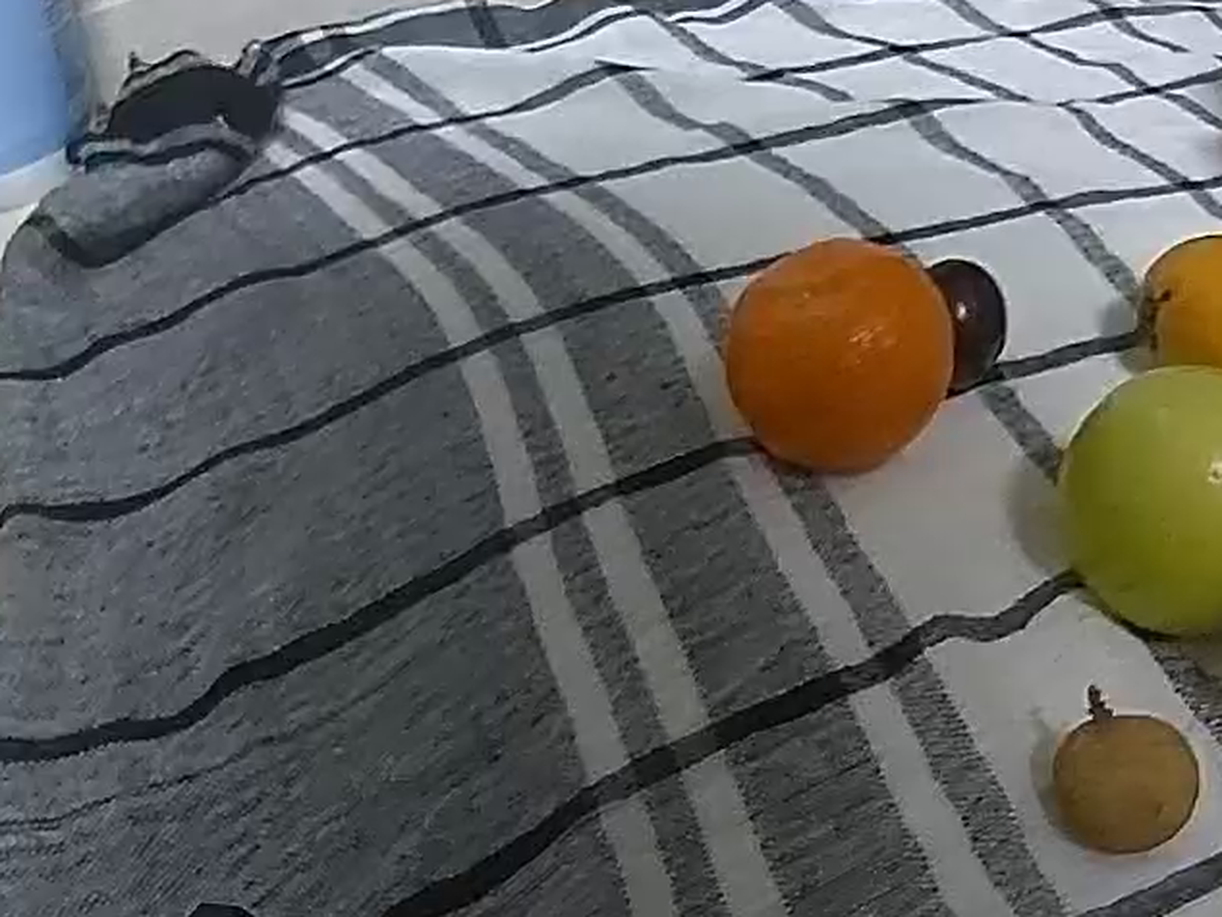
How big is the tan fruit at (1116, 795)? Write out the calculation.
True size ≈ 2.4 cm
Edges: (1091, 852), (1153, 714)
Size in the image = √((1153 − 1091)² + (852 − 714)²) = 151 px
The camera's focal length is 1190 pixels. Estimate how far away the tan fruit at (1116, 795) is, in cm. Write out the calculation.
Distance = focal length × true size / size in the image = 1190 × 2.4 / 151 = 18.9 cm
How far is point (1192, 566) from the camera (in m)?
0.197
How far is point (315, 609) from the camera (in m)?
0.213
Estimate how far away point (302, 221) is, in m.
0.312
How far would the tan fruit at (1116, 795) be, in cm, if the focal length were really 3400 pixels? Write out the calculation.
Distance = focal length × true size / size in the image = 3400 × 2.4 / 151 = 54.0 cm
